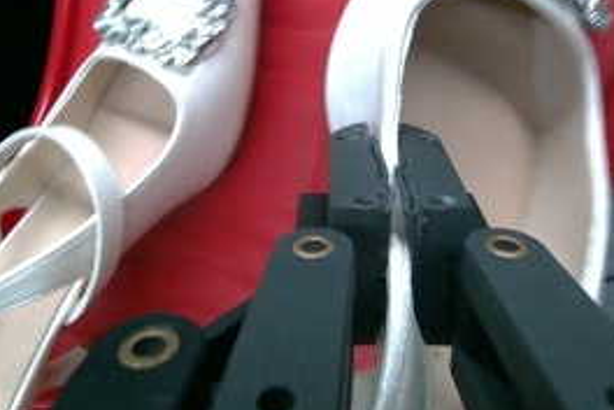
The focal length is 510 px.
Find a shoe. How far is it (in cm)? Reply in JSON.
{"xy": [131, 143], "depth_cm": 22.0}
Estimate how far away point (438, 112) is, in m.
0.174
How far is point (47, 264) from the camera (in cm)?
16.6
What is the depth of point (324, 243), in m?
0.075
